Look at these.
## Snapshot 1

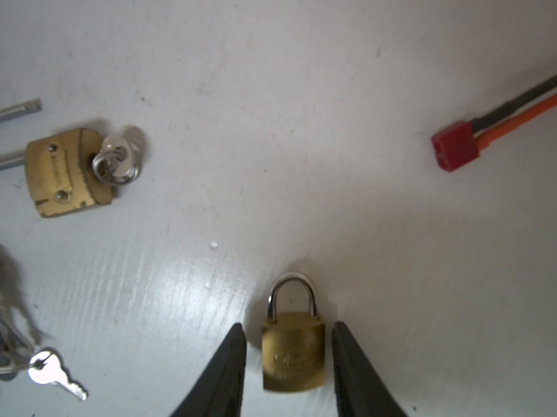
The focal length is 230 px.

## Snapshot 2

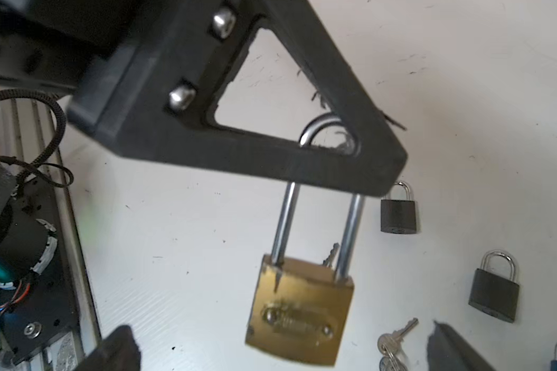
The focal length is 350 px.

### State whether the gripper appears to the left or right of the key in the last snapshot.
Left

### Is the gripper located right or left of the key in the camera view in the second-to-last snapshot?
Right

